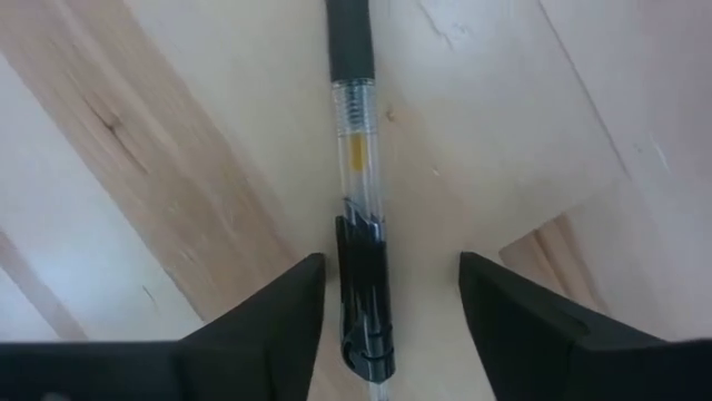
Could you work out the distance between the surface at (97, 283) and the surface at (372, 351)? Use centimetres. Approx. 9 cm.
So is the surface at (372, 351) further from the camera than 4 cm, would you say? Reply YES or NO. YES.
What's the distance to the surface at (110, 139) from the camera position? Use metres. Approx. 0.10 m.
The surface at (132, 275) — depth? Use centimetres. Approx. 11 cm.
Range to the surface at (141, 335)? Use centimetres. Approx. 11 cm.
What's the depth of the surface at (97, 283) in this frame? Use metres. Approx. 0.11 m.
